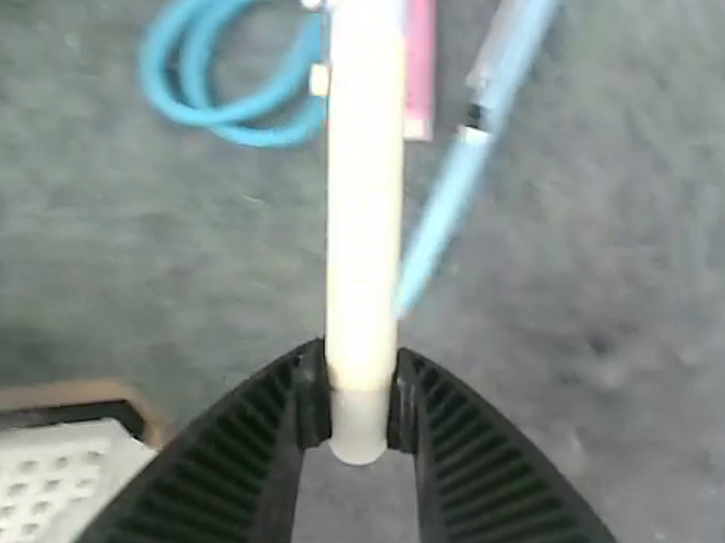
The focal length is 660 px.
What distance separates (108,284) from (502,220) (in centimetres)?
14.2

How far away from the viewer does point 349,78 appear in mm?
109

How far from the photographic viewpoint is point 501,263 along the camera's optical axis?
0.829 feet

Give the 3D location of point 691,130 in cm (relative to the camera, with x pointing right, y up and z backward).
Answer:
(12.7, 5.5, -25.0)

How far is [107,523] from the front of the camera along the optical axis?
0.085 meters

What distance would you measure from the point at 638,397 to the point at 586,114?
0.392 feet

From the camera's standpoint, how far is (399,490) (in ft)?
0.871

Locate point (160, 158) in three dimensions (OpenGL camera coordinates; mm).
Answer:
(-67, 38, -227)

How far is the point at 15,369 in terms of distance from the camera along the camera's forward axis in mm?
237

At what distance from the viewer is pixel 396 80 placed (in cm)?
11.1

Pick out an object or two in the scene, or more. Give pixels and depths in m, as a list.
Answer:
- blue pen (488, 129): 0.238 m

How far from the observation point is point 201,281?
0.238 meters

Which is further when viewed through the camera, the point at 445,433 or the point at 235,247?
the point at 235,247

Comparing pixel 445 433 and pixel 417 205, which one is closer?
pixel 445 433

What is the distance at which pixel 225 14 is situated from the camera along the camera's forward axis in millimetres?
218

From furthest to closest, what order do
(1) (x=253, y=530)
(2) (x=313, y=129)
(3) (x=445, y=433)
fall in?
(2) (x=313, y=129) > (3) (x=445, y=433) > (1) (x=253, y=530)

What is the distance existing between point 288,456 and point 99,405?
0.161 metres
